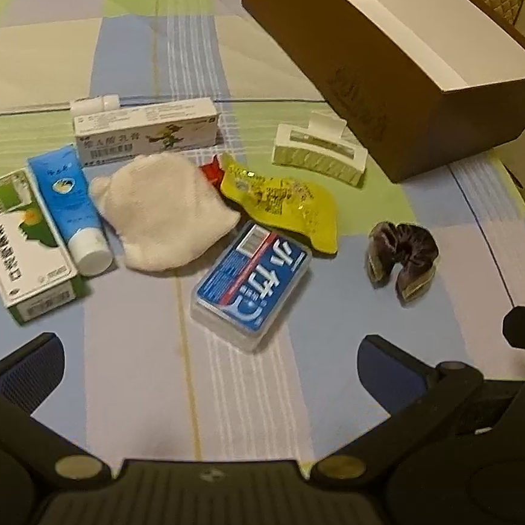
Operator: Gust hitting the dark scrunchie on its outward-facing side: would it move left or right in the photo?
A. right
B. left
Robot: B. left
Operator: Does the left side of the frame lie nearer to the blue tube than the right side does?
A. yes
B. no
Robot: A. yes
